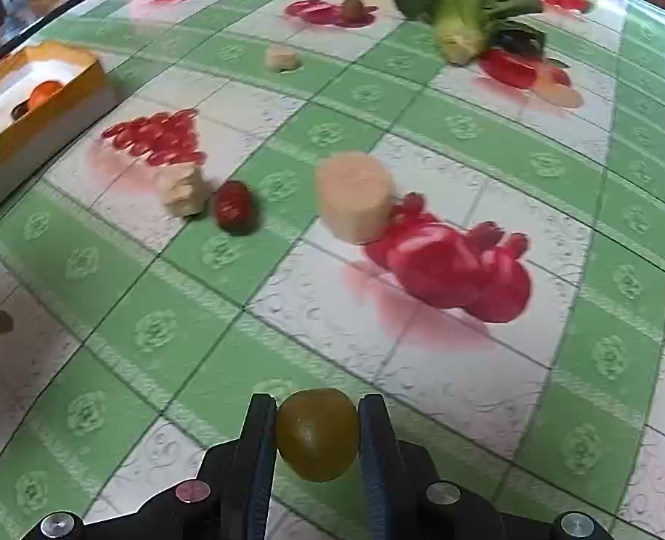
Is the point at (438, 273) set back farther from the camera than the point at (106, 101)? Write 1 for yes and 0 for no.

0

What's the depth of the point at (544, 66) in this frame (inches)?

12.4 inches from the camera.

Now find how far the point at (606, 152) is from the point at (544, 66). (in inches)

approx 4.1 inches

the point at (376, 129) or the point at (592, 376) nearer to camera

The point at (592, 376) is closest.

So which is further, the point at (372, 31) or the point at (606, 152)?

Looks like the point at (372, 31).

